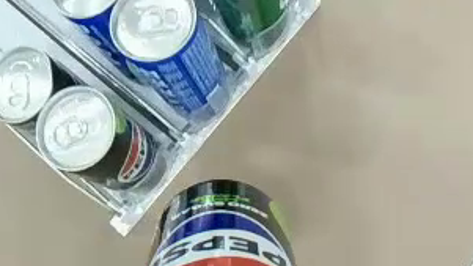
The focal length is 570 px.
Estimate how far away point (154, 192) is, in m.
0.434
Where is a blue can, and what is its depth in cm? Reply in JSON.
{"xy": [159, 30], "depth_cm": 31.7}
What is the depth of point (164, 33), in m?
0.316
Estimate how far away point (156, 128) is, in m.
0.448
